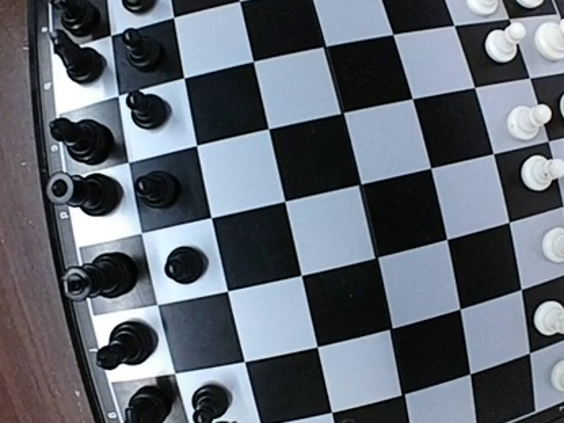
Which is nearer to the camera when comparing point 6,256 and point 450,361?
point 450,361

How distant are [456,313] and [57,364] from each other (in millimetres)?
194

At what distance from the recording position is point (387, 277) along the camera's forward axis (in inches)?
7.47

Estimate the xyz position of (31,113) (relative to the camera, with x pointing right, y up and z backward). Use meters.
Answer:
(-0.131, 0.050, -0.212)

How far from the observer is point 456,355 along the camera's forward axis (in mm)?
188

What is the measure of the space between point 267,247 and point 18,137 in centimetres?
14.4

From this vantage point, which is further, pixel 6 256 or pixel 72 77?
pixel 6 256

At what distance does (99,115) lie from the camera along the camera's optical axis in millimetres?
194

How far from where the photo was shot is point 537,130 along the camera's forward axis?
0.186 m

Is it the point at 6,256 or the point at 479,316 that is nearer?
the point at 479,316

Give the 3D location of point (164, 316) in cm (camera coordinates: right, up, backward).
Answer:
(-5.0, -4.5, -19.0)

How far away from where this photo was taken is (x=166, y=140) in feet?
0.634

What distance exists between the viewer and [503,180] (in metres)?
0.190

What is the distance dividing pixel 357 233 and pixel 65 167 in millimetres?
133

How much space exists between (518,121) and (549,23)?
5.7 cm

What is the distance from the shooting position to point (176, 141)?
0.634ft

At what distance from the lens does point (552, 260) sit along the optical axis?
188 millimetres

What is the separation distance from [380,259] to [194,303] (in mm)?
80

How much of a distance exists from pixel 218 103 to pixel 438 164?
0.324ft

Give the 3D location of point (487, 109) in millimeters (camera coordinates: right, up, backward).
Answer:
(93, 46, -192)

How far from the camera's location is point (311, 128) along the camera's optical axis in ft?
0.632
